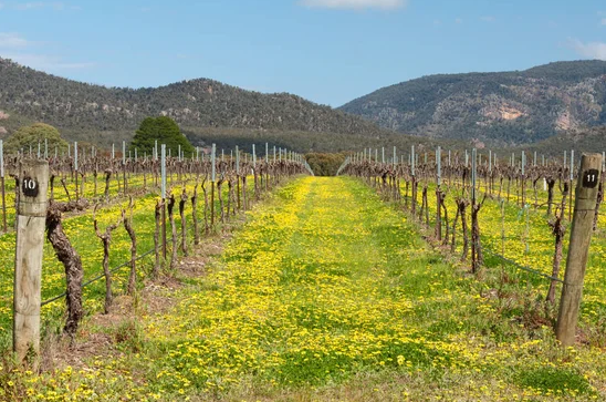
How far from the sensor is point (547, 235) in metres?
27.5

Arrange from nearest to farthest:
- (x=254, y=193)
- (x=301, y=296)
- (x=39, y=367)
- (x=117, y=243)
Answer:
(x=39, y=367), (x=301, y=296), (x=117, y=243), (x=254, y=193)

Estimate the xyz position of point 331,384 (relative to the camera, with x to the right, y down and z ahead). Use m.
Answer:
(0.42, 2.72, 10.06)

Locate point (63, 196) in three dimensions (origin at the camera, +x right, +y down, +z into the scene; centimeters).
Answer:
(-1465, -27, 4149)

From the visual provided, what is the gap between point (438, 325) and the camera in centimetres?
1392

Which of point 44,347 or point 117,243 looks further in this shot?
point 117,243

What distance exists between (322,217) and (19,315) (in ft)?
79.8

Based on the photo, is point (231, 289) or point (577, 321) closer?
point (577, 321)

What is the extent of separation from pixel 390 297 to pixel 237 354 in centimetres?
642

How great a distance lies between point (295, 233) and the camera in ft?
89.9

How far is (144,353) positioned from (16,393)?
8.42ft

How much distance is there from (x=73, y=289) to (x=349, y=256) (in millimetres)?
12386

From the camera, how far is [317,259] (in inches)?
838

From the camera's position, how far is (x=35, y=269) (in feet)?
32.9

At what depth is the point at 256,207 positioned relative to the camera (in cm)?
3763

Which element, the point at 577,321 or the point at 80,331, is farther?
the point at 577,321

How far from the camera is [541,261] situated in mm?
20725

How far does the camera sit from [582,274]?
1262cm

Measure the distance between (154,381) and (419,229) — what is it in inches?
776

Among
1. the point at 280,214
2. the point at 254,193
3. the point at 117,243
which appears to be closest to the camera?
the point at 117,243

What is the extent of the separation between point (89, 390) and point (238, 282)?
845cm

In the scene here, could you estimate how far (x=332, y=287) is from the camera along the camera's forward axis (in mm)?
17408

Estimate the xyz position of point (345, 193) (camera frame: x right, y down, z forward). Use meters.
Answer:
(3.33, -0.60, 53.26)
